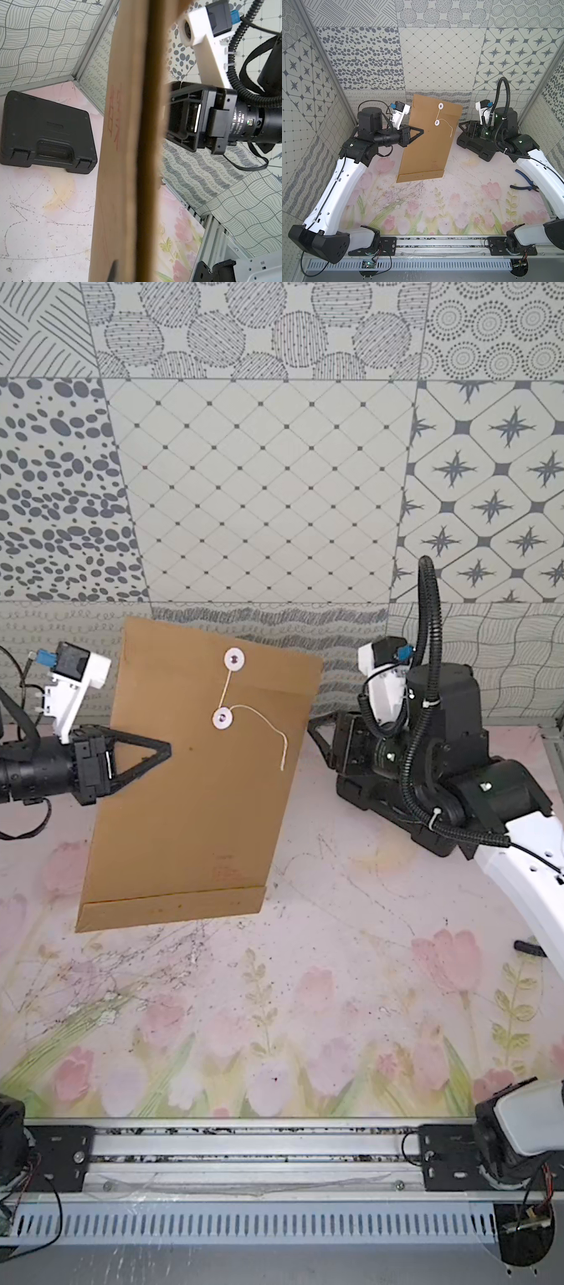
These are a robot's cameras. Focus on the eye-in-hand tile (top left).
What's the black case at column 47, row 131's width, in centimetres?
Something like 22.8 cm.
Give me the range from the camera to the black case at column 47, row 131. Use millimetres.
Maybe 574 mm.
